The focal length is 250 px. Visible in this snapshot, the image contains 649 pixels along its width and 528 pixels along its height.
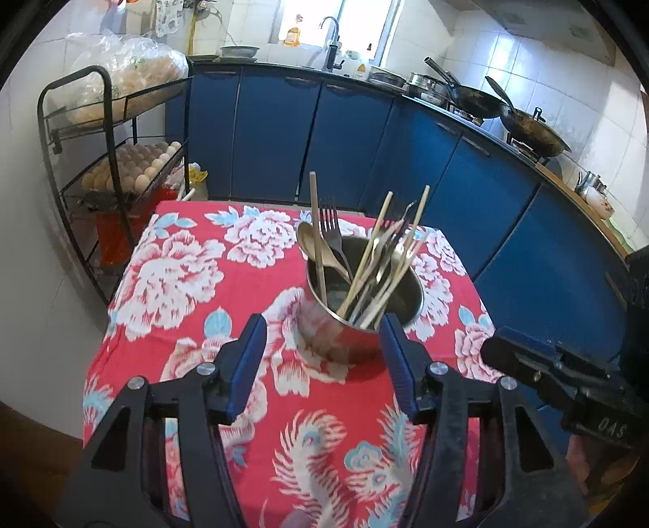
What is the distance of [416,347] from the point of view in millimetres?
89

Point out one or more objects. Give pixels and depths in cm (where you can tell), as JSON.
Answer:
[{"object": "dark fork", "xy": [332, 228], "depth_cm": 26.3}, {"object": "shiny steel pot", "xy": [357, 321]}, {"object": "red floral tablecloth", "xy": [183, 284], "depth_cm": 27.2}, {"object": "pale spoon", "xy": [310, 240], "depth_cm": 22.8}]

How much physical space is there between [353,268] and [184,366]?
0.214 m

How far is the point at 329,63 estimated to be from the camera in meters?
1.155

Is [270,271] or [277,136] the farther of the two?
[277,136]

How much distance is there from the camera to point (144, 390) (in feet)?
0.189

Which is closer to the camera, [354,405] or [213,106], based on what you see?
[354,405]

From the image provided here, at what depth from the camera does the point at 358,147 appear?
48.37 inches

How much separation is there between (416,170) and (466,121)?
13.91 inches

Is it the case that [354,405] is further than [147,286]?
No

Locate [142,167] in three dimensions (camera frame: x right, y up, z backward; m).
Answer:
(-0.435, 0.225, -0.464)

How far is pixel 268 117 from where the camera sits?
1042mm

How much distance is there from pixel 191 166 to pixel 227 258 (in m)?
0.934

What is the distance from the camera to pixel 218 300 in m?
0.271

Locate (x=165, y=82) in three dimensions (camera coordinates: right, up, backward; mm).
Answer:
(-335, 383, -358)

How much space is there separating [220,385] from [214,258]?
27.0cm

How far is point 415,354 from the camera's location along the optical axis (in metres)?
0.085

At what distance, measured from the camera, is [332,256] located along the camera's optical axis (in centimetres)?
24.9
